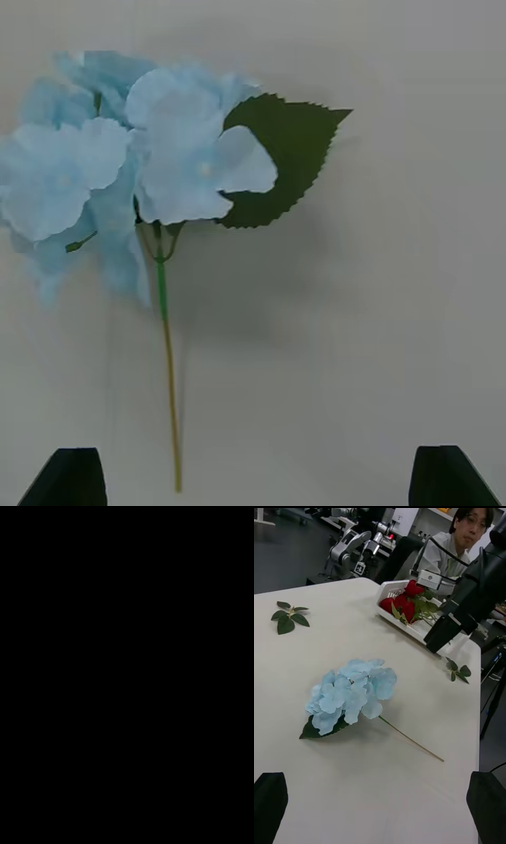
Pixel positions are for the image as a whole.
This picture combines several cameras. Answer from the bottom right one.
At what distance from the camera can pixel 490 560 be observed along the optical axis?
0.316m

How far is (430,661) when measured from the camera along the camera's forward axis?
28.07 inches

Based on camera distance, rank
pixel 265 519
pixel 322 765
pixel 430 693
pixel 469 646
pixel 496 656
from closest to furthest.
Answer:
pixel 322 765
pixel 430 693
pixel 469 646
pixel 496 656
pixel 265 519

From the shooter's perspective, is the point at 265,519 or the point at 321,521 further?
the point at 321,521

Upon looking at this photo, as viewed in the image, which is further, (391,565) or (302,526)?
(302,526)

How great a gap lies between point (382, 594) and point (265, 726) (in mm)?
628

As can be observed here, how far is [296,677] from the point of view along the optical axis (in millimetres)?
424

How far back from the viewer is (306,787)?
0.942 ft

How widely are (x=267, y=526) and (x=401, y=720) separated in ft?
15.229

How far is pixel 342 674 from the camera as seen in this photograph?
1.270 feet

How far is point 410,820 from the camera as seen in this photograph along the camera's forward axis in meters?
0.310

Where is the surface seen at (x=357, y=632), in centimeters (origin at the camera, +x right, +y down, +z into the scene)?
(-6.8, -13.6, 65.1)

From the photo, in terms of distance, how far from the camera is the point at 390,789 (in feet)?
1.090

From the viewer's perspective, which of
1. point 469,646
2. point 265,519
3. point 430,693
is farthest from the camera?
point 265,519

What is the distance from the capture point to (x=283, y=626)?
51.8cm

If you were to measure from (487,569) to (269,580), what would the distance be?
2588 mm

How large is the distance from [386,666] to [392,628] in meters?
0.253

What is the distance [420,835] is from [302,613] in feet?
1.966

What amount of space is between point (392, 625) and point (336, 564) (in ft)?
5.389

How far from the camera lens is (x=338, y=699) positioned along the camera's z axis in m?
0.339

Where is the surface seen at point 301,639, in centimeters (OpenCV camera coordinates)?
(-19.6, -9.3, 52.0)

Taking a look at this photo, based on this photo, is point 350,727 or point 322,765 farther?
point 350,727

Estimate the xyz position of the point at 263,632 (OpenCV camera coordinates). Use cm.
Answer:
(-27.1, -10.1, 48.2)
